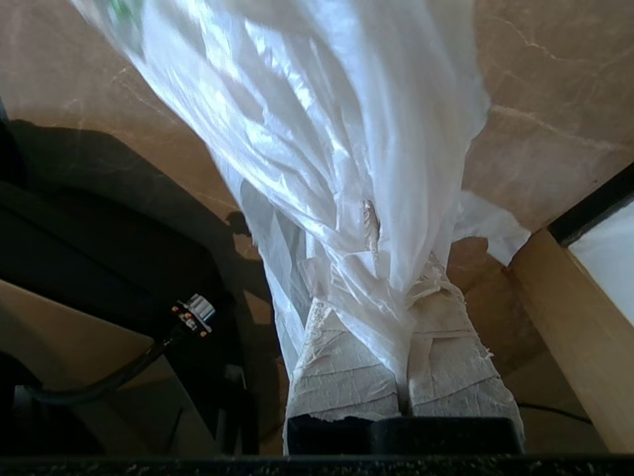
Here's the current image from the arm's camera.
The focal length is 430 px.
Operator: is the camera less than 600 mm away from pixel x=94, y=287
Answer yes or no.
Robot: Yes
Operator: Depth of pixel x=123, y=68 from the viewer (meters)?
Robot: 0.435 m or so.
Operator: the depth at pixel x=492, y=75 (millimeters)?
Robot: It's 462 mm away.
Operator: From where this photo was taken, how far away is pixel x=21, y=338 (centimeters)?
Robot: 34.5 cm from the camera.
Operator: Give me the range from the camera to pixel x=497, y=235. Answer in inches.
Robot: Roughly 23.0 in.
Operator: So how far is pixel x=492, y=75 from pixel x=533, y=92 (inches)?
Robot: About 2.3 in apart.
